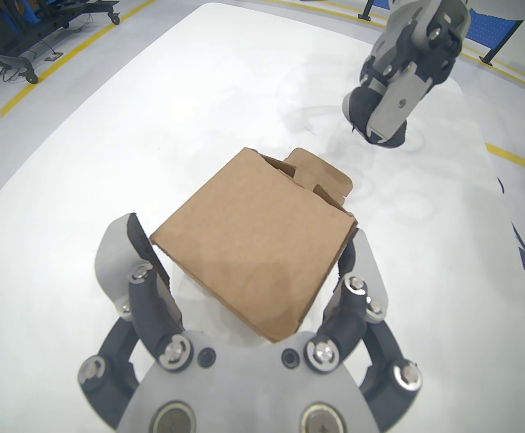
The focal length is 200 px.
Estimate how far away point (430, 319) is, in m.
0.17
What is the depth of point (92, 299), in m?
0.15
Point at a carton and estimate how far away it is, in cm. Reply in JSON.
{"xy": [254, 250], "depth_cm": 9.8}
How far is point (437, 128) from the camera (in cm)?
30.0
